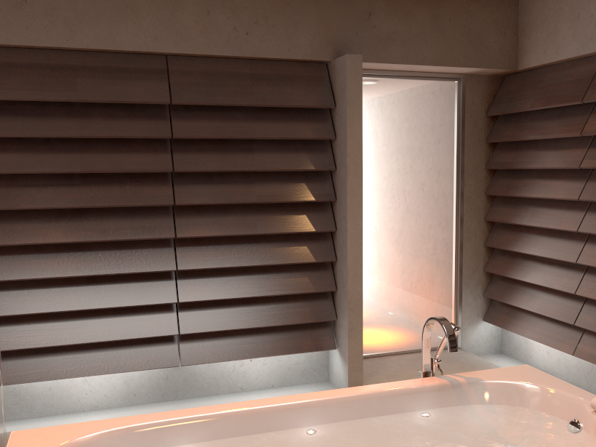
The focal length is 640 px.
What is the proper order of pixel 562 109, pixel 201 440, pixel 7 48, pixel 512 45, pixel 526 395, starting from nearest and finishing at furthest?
pixel 201 440 → pixel 526 395 → pixel 7 48 → pixel 562 109 → pixel 512 45

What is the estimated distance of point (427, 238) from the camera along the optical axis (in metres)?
4.61

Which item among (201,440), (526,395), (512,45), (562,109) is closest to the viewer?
(201,440)

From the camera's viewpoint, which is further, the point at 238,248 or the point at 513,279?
the point at 513,279

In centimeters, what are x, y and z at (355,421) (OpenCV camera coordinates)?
(21, 73, 234)

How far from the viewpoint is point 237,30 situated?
382 centimetres

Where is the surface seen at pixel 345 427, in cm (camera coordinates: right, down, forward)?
(17, 73, 229)

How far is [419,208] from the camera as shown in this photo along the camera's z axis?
457 centimetres

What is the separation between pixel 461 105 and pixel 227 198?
74.3 inches

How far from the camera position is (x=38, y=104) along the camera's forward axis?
3554 mm

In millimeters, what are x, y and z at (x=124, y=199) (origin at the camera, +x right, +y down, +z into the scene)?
(-964, -132, 3643)

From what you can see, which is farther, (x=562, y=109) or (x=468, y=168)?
(x=468, y=168)

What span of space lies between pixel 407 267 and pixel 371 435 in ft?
8.07

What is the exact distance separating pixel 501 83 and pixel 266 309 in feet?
7.81

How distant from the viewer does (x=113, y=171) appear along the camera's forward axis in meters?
3.61

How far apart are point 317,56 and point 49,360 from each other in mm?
2354

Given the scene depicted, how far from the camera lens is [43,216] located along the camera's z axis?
358 centimetres

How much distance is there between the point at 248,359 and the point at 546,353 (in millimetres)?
2031

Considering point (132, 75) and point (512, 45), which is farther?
point (512, 45)

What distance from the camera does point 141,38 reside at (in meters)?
3.66

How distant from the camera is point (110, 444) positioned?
82.7 inches

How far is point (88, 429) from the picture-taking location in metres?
2.12

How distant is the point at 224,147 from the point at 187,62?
1.73 ft
